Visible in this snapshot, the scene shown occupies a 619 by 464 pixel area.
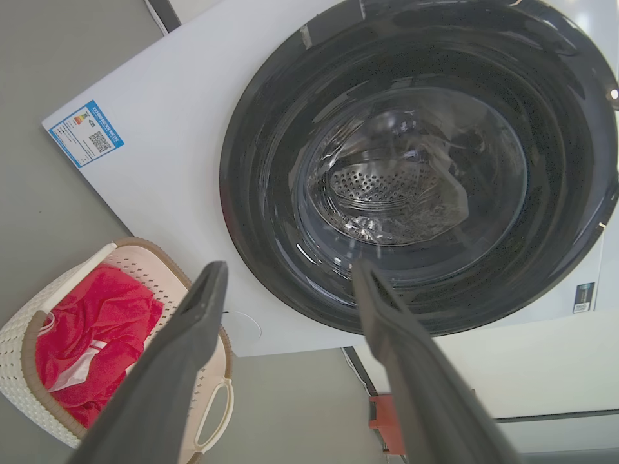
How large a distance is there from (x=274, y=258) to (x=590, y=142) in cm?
45.3

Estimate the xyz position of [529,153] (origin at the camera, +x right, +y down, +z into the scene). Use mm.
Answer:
(284, -101, 421)

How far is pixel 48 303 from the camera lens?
0.32m

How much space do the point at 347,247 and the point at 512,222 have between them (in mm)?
259

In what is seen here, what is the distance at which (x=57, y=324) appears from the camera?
0.37 metres

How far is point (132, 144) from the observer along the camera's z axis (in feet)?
1.56

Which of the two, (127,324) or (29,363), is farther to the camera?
(127,324)

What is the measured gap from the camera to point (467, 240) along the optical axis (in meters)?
0.53

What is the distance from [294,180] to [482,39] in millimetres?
285

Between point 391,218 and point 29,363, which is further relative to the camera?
point 391,218

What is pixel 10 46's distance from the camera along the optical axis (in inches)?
18.32

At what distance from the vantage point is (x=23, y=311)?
0.35 metres

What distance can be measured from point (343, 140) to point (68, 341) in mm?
457

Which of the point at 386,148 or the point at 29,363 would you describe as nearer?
the point at 29,363

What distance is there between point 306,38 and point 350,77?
6.8 cm

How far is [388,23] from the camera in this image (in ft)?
1.17

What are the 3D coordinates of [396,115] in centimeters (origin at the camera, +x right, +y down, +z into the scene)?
(11.6, -15.6, 43.7)

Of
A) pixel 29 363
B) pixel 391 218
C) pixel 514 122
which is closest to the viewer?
pixel 29 363

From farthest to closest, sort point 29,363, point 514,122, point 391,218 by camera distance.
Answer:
point 391,218, point 514,122, point 29,363

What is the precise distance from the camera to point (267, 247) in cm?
53.8

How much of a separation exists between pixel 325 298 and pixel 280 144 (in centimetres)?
28.7

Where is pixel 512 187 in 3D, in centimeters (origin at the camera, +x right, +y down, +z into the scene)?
(28.0, -6.2, 44.9)

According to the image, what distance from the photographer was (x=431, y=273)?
56.5 centimetres
